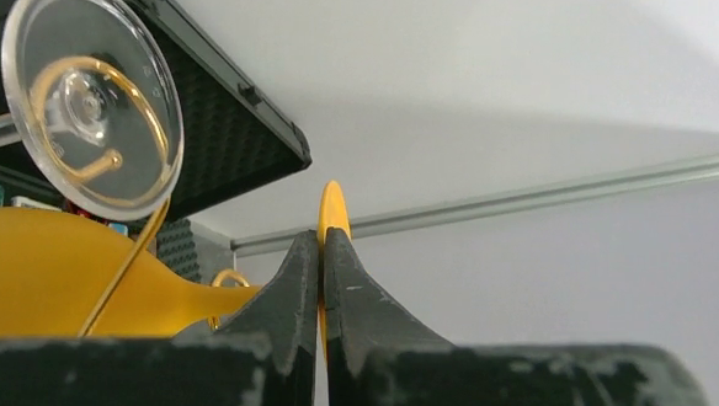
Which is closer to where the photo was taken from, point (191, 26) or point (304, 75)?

Point (191, 26)

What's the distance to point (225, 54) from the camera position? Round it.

44 centimeters

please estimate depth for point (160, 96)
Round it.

17 centimeters

